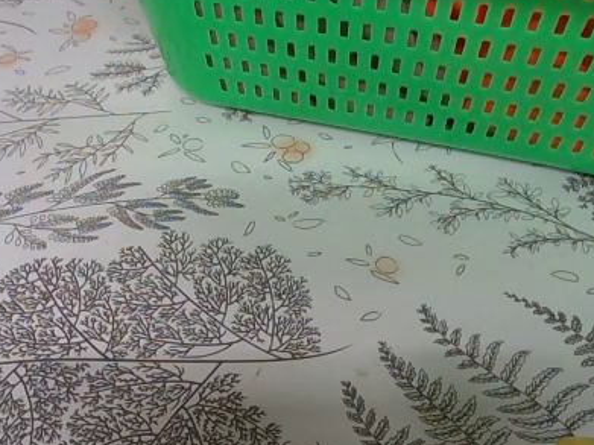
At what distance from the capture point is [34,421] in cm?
16.2

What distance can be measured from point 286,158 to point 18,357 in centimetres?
12.3

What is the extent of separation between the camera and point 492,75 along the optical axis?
0.648ft

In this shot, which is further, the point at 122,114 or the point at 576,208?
the point at 122,114

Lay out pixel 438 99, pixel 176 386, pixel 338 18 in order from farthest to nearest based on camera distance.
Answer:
1. pixel 438 99
2. pixel 338 18
3. pixel 176 386

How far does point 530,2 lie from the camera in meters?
0.171

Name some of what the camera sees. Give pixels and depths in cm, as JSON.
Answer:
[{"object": "basket", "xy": [441, 35], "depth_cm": 19.2}]

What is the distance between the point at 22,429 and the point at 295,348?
0.083 m

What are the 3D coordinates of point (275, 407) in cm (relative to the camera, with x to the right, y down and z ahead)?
(-0.6, 5.3, 16.8)

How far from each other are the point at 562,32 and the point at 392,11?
4.9 cm

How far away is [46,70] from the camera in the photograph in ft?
0.902

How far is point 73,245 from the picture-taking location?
0.674 ft

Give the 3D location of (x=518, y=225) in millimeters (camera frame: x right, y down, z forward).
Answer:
(79, 1, 218)

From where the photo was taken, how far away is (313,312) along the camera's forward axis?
7.50 inches

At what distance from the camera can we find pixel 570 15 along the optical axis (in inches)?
6.77

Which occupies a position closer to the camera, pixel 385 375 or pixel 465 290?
pixel 385 375

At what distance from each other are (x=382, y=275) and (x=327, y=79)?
0.073m

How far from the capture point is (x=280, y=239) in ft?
0.690
